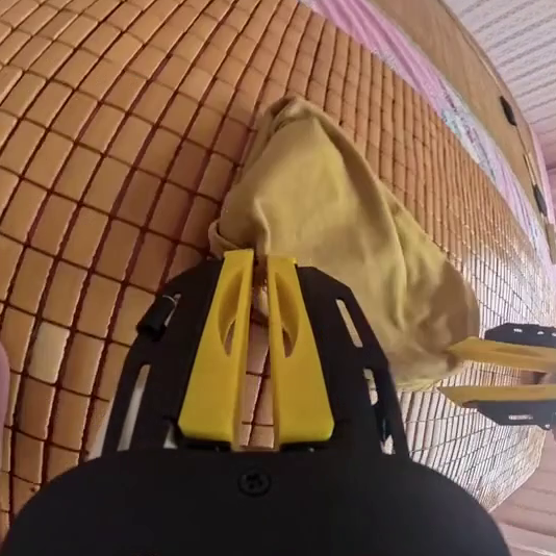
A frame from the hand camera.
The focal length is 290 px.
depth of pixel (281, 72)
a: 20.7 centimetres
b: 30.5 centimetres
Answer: b: 30.5 centimetres
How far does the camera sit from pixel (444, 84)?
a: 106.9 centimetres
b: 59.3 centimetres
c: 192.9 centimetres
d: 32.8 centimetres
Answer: b: 59.3 centimetres
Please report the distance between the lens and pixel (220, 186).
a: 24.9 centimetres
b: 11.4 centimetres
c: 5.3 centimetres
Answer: a: 24.9 centimetres
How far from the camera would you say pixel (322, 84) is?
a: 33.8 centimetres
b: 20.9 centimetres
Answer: a: 33.8 centimetres
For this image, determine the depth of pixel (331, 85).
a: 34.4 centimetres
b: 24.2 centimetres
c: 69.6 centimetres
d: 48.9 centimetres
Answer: a: 34.4 centimetres
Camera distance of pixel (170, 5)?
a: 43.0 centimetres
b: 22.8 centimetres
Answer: b: 22.8 centimetres
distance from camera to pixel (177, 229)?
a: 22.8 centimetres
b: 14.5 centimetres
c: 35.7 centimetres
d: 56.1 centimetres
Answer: a: 22.8 centimetres
